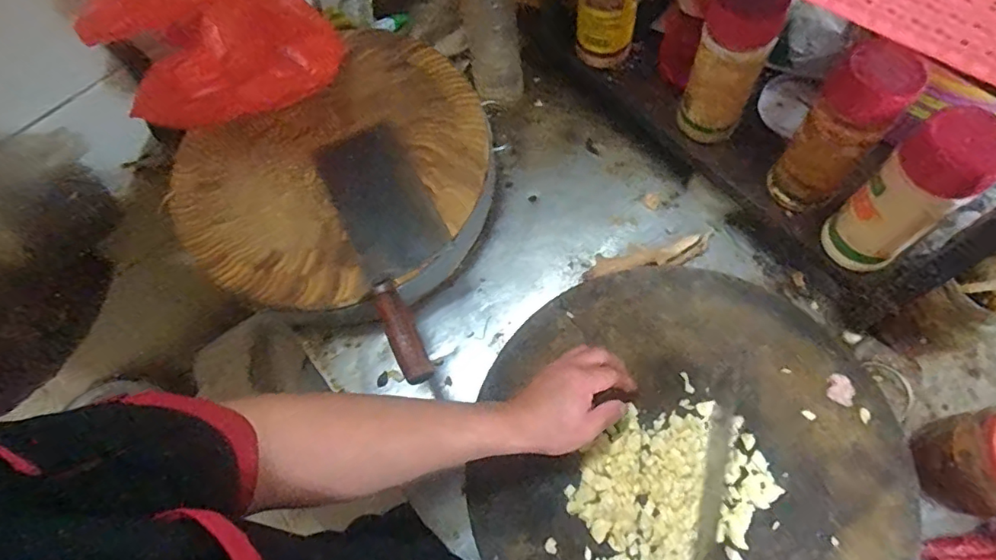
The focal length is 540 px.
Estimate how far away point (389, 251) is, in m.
0.581
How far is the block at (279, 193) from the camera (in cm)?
67.5
